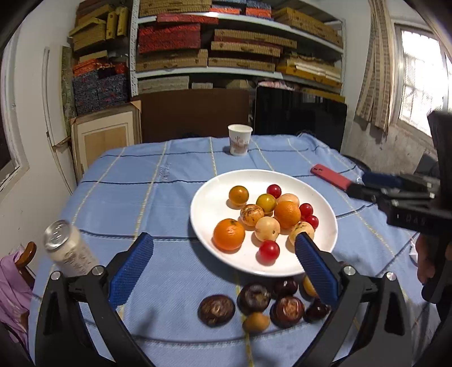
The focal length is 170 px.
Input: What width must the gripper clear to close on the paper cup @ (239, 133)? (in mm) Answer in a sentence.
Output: The paper cup @ (239, 133) measures 59 millimetres across.
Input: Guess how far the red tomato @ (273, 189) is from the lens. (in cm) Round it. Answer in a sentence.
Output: From where the picture was taken, the red tomato @ (273, 189) is about 33 centimetres away.
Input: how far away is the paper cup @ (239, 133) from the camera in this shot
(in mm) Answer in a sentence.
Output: The paper cup @ (239, 133) is at a depth of 475 millimetres.
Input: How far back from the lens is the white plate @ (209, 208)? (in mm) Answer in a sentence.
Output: From where the picture was taken, the white plate @ (209, 208) is about 304 millimetres away.
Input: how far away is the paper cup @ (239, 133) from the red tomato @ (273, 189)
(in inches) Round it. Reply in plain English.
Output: Straight-line distance, the red tomato @ (273, 189) to the paper cup @ (239, 133): 9 inches.
